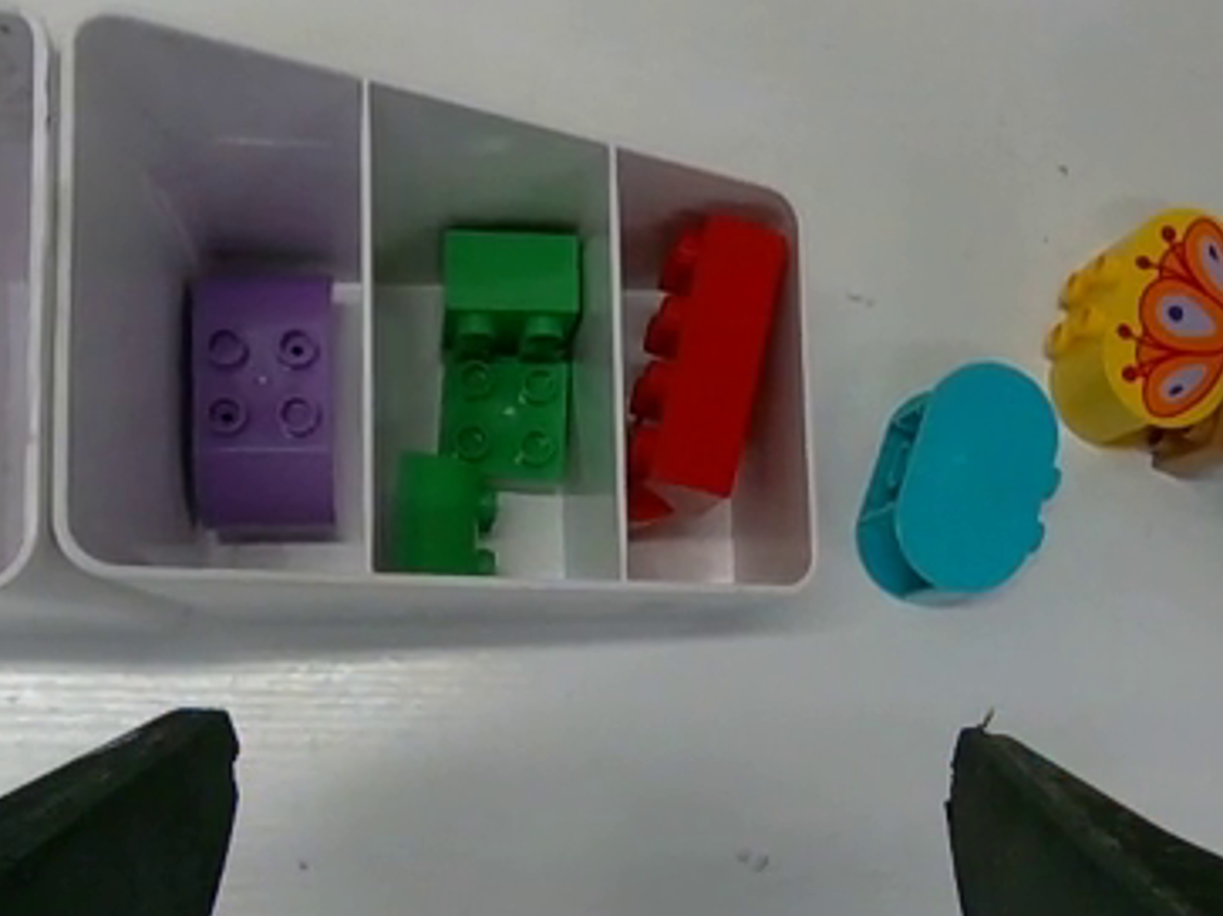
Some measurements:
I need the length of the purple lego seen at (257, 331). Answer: It's about 0.061 meters long.
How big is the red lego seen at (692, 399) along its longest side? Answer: Around 0.071 meters, longest side.
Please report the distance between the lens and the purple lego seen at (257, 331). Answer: About 0.306 meters.
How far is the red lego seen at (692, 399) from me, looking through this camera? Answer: The depth is 0.297 meters.
